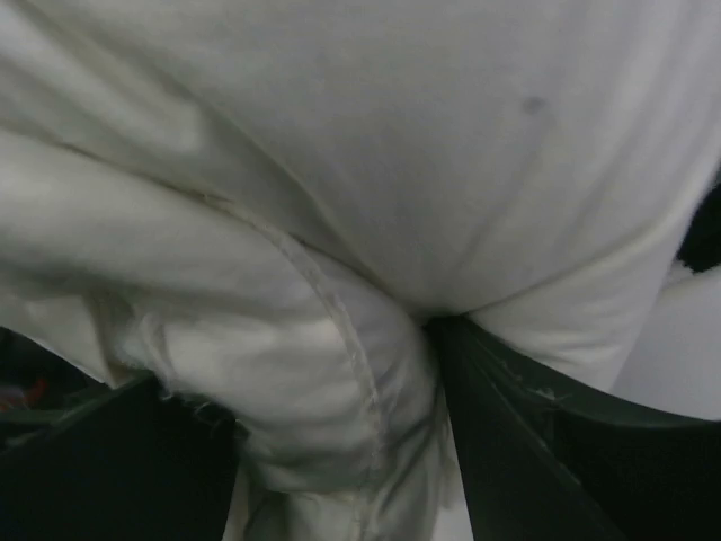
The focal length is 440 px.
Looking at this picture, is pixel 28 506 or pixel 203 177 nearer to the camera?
pixel 28 506

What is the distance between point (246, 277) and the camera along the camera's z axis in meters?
0.08

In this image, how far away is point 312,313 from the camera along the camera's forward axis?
0.09 metres

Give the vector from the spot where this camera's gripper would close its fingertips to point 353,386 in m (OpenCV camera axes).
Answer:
(0.002, 0.006, -0.059)

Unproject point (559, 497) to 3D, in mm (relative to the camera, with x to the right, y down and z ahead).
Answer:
(31, 35, 66)

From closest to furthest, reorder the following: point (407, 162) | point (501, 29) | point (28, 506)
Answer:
point (28, 506) < point (501, 29) < point (407, 162)

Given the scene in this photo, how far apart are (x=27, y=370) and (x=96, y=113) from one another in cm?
56.8

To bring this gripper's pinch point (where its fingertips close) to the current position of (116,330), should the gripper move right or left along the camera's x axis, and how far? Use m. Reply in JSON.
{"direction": "left", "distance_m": 0.046}

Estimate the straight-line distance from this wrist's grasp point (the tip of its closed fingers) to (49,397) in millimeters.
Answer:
507

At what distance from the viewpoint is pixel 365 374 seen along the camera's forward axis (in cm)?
9.1

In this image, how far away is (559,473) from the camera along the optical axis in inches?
2.57

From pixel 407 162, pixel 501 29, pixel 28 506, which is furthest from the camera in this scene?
pixel 407 162

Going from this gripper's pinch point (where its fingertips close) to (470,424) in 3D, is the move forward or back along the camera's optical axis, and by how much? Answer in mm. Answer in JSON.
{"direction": "back", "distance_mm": 35}

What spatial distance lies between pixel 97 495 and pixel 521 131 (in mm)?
89

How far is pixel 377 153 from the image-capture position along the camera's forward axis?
0.10 m

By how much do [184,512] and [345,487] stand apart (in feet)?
0.12

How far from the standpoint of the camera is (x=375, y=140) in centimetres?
9.6

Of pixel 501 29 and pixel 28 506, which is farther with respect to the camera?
pixel 501 29

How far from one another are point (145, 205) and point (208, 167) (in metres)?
0.01

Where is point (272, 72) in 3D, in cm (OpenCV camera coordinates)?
(-1.3, -3.0, 6.8)

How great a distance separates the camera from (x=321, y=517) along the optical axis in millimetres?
106

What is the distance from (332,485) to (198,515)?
29mm

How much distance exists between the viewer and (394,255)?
0.10m

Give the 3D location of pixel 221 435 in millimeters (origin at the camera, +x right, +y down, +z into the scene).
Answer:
(-33, 40, 105)

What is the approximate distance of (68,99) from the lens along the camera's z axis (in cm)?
6.8
